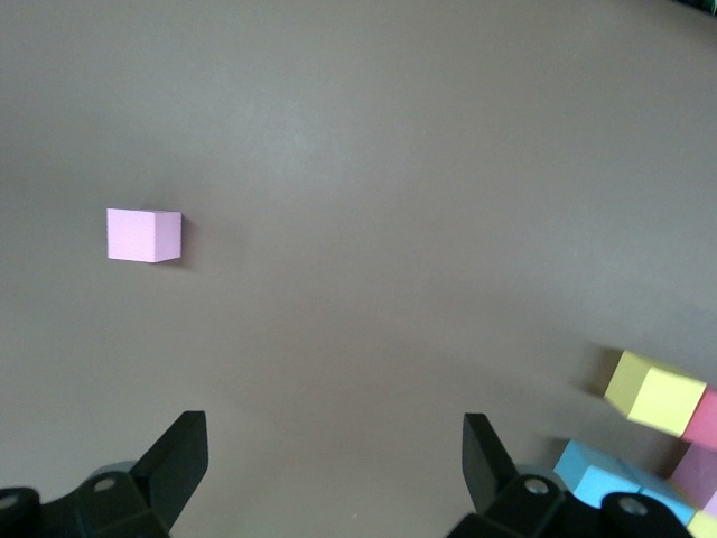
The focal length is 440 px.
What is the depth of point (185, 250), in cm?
57.2
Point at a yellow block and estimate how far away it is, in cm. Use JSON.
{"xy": [651, 391], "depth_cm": 47.0}
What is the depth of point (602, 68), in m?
0.487
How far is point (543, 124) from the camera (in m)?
0.501
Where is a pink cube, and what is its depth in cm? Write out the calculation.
Location: (140, 235)
Edges: (142, 260), (144, 211)
Size in the image = sqrt((144 - 142)**2 + (260 - 211)**2) = 49 px
True size ~ 5.9 cm
Distance from the camera = focal length * true size / size in the image = 440 * 5.9 / 49 = 53.0 cm
